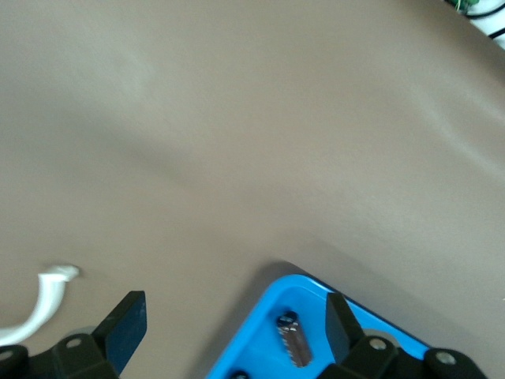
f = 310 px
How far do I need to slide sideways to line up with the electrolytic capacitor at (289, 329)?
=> Right: 2.0 in
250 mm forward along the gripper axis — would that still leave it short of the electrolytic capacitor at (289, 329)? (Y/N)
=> N
